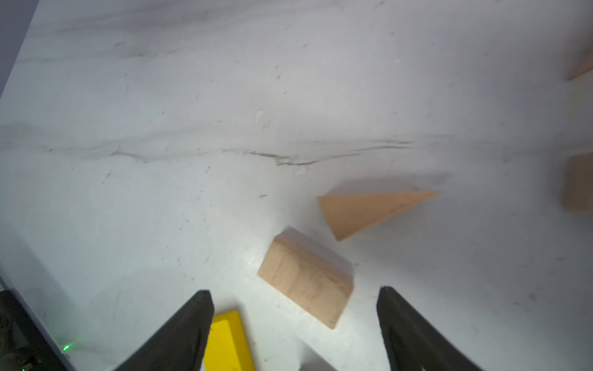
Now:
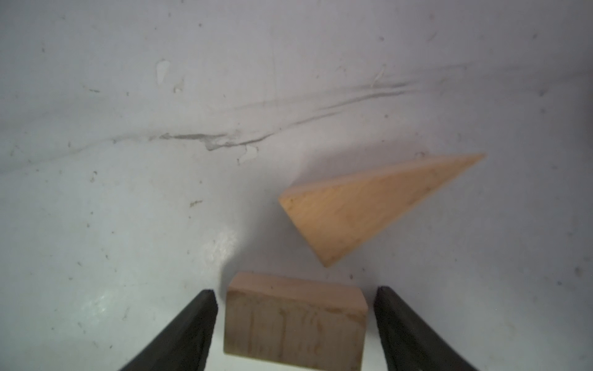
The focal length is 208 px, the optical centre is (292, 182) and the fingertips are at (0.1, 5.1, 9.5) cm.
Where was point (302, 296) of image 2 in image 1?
[316, 263]
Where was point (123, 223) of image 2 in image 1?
[218, 200]
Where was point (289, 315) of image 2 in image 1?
[304, 269]
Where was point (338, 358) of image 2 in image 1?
[323, 310]
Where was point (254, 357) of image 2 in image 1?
[274, 285]
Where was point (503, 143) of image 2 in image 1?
[475, 190]
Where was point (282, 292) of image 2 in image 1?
[304, 254]
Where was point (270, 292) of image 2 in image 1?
[297, 251]
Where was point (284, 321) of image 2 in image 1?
[300, 272]
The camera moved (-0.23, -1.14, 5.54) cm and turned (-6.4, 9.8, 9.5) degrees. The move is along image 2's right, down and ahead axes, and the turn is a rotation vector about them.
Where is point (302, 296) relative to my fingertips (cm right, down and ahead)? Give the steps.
Same point in image 1: (316, 263)
Lens distortion: small
With the camera's turn undone = (316, 263) rotated by (6.4, -9.8, -9.5) degrees = (291, 235)
Shift in y = 235 - 296 = -61 px
Pixels from centre = 235 - 182 = 53 px
Depth = (focal length * move down - pixels from centre * move ahead) / shift = (208 * (-1.14) - 53 * 5.54) / (-61) = (-237.12 - 293.62) / (-61) = -530.74 / (-61) = 8.7 cm
Right of the camera ≈ 0.4 cm
Down from the camera ≈ 4.4 cm
Offset = (right, down, depth) - fingertips = (0.4, 4.4, 8.7) - (0.1, 5.1, 9.5) = (0.3, -0.7, -0.8) cm
Between the fingers? yes
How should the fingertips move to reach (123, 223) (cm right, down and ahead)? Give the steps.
Same point in image 1: (218, 200)
Lens distortion: small
With the camera's turn undone = (218, 200) rotated by (6.4, -9.8, -9.5) degrees = (178, 193)
Shift in x = 178 - 123 = 55 px
Pixels from centre = 178 - 292 = -114 px
Depth = (focal length * move right - pixels from centre * move ahead) / shift = (208 * (-0.23) - (-114) * 5.54) / 55 = (-47.84 - (-631.56)) / 55 = 583.72 / 55 = 10.6 cm
Right of the camera = (x - centre x) * depth / focal length = (123 - 292) * 10.6 / 208 = -8.6 cm
Down from the camera = (y - centre y) * depth / focal length = (223 - 182) * 10.6 / 208 = 2.1 cm
Offset = (right, down, depth) - fingertips = (-8.6, 2.1, 10.6) - (0.1, 5.1, 9.5) = (-8.7, -3.0, 1.1) cm
Between the fingers? no
